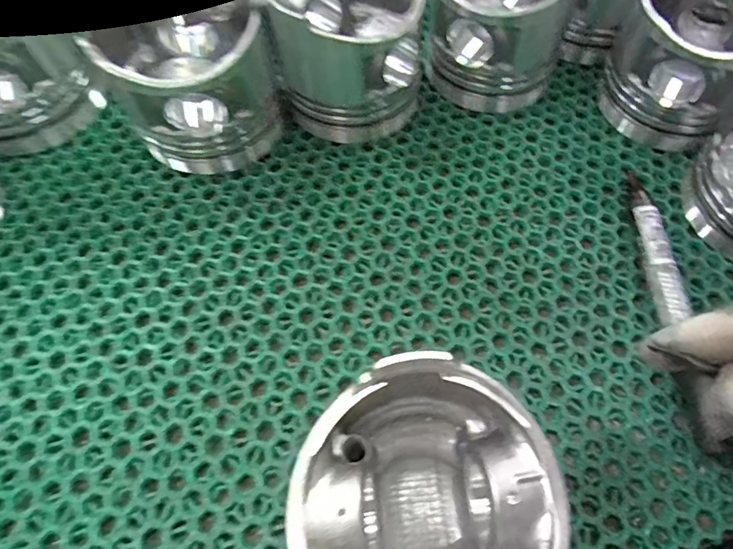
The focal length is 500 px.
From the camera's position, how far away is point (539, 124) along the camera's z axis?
323mm

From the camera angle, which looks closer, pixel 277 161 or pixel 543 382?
pixel 543 382

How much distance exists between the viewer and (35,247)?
0.993ft

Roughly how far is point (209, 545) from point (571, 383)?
185 millimetres

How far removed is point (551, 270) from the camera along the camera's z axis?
0.279m

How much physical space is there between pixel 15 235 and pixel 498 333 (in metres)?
0.278

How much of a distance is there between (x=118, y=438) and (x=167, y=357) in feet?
0.135

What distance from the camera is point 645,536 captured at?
220mm

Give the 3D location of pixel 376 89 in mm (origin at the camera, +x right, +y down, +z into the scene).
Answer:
(6, -108, 289)

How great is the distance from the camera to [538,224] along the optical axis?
0.291m

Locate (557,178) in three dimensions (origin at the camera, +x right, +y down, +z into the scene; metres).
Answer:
(0.120, -0.061, 0.305)

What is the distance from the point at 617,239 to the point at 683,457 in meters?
0.119

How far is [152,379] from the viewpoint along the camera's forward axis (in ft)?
0.868

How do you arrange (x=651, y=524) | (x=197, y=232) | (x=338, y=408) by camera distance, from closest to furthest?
(x=338, y=408), (x=651, y=524), (x=197, y=232)

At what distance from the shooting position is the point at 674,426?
238mm

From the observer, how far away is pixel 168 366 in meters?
0.267

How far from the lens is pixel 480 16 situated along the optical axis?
0.914 ft

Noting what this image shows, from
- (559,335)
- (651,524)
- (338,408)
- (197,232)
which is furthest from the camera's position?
(197,232)

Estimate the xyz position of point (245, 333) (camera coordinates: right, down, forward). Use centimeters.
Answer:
(-6.2, 3.0, 27.2)

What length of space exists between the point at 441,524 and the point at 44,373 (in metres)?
0.206

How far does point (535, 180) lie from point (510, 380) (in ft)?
0.420

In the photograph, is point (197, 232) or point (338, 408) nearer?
point (338, 408)

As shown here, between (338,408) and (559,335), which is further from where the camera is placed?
(559,335)
